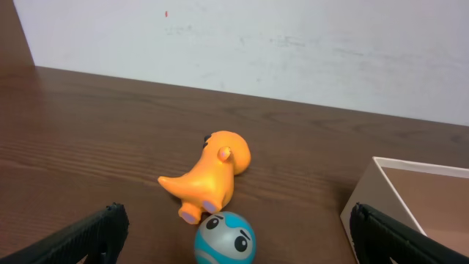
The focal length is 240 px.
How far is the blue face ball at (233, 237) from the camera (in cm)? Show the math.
Physical size ≈ 5.4 cm
Endpoints: (196, 237), (255, 237)
Size in pixels = 255 − 196 = 59 px
Distance = focal length × physical size ÷ size in pixels = 240 × 5.4 ÷ 59 = 22.0 cm
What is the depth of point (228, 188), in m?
0.274
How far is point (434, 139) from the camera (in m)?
0.537
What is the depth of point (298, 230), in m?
0.290
